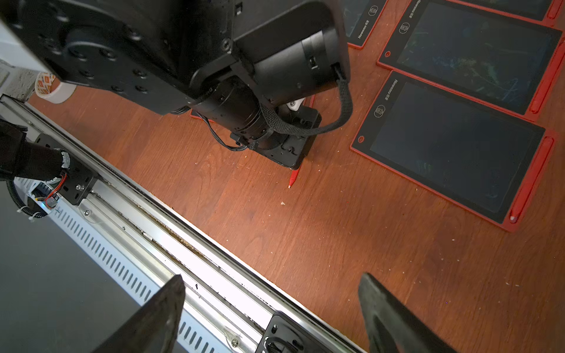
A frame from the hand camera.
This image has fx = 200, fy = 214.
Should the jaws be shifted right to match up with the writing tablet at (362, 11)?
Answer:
yep
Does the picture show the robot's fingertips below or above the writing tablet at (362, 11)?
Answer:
below
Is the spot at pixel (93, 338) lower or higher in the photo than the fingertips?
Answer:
lower
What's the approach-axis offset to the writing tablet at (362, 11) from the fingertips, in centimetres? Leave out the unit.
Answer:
36.6
